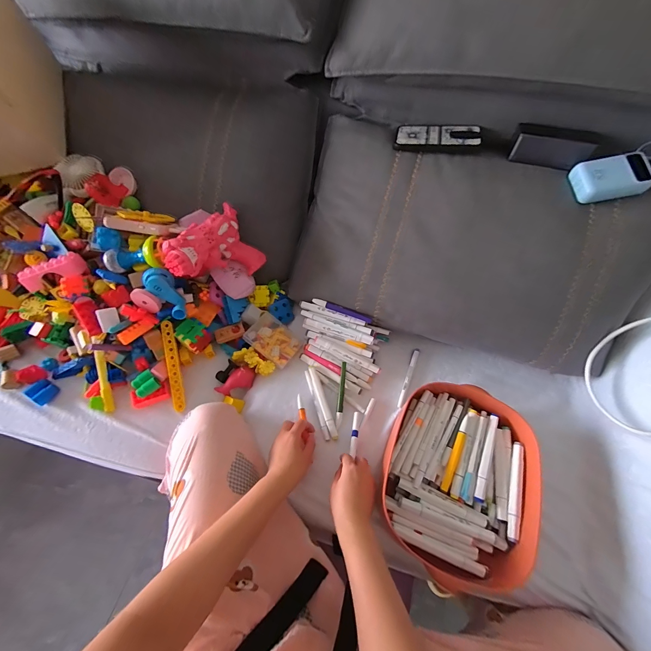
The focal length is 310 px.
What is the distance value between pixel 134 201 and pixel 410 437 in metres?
0.731

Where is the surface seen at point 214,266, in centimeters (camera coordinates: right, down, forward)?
(-21.5, -11.5, 59.4)

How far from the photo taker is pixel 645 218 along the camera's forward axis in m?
0.542

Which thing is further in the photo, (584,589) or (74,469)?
(74,469)

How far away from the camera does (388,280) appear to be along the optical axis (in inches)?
23.41

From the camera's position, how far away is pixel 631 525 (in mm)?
460

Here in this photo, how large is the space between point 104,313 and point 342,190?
0.509 meters

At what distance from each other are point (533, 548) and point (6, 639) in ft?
3.993

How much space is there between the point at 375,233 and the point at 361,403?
33.6 centimetres

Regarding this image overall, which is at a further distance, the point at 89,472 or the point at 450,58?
the point at 89,472

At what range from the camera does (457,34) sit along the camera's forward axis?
0.497 metres

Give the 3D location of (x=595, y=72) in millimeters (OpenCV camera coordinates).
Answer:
(407, -381, 471)

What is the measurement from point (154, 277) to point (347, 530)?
0.531m

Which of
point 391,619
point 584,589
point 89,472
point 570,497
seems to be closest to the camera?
point 391,619

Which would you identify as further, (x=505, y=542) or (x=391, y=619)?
(x=505, y=542)

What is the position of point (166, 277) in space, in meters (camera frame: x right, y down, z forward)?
(-0.304, -0.092, 0.584)

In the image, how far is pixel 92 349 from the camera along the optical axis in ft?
1.849

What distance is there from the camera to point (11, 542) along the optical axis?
2.706 feet

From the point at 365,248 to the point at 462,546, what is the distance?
52.4 centimetres

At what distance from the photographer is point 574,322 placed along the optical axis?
0.552m

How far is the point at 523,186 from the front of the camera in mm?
539

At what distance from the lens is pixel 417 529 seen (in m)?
0.481

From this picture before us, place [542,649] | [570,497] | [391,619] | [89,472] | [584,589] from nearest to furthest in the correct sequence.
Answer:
1. [391,619]
2. [542,649]
3. [584,589]
4. [570,497]
5. [89,472]
